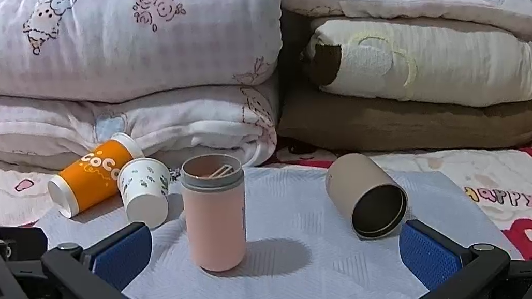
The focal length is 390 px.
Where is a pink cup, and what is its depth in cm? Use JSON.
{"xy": [215, 213], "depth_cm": 34.8}
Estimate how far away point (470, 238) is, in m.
0.425
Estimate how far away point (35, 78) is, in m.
0.551
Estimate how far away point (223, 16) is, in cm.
54.7
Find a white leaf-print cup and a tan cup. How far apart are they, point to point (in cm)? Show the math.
White leaf-print cup: at (145, 188), depth: about 44.2 cm
Tan cup: at (365, 195), depth: about 41.1 cm
Offset in the image plane: about 25.4 cm
Depth offset = 44.2 - 41.1 = 3.1 cm
Total distance = sqrt(offset in the image plane^2 + depth offset^2) = sqrt(25.4^2 + 3.1^2) = 25.6 cm
